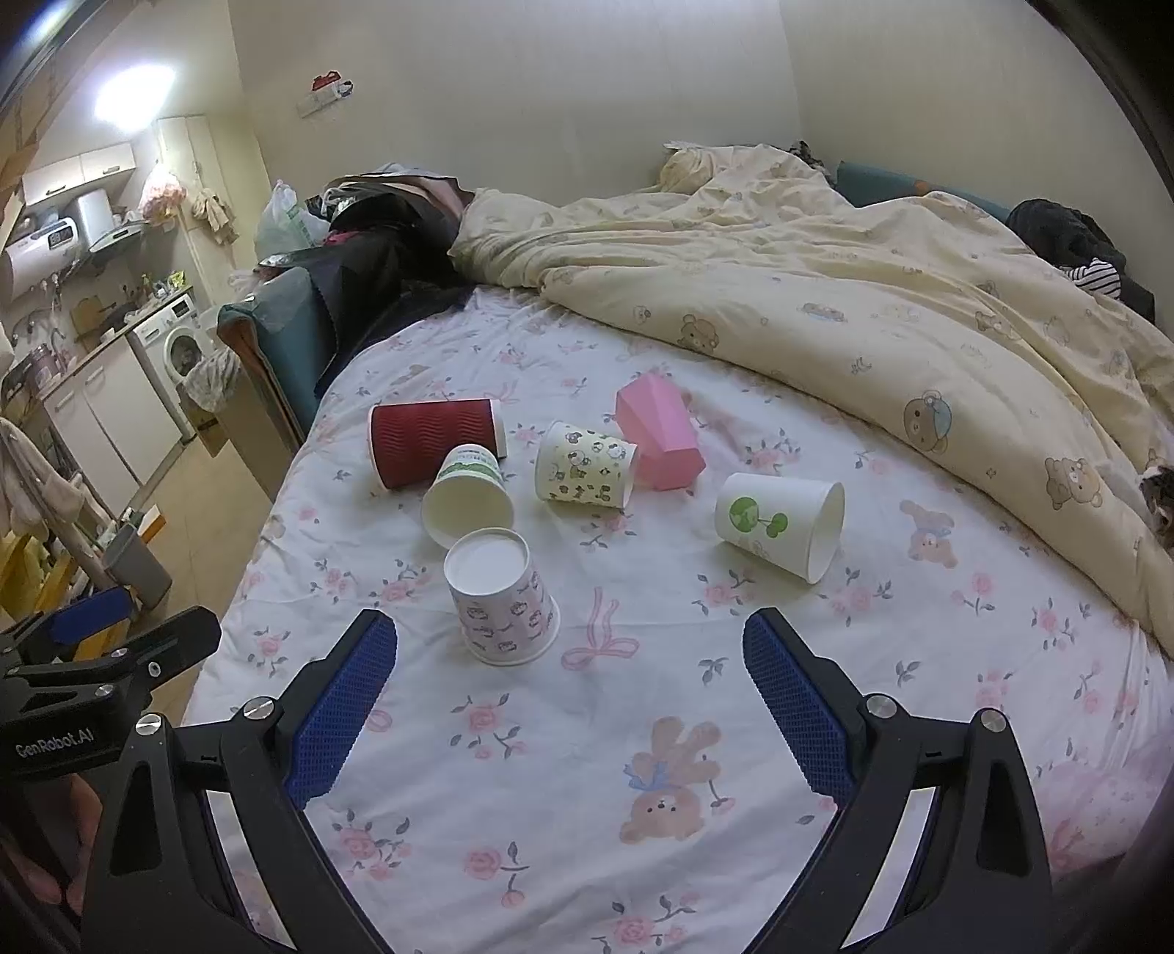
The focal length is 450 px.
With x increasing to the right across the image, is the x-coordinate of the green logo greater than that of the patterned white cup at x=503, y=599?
Yes.
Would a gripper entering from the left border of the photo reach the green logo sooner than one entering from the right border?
No.
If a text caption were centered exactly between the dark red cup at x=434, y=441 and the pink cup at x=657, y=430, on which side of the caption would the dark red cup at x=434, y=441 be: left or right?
Left.
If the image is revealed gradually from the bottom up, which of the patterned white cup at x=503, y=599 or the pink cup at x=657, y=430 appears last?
The pink cup.
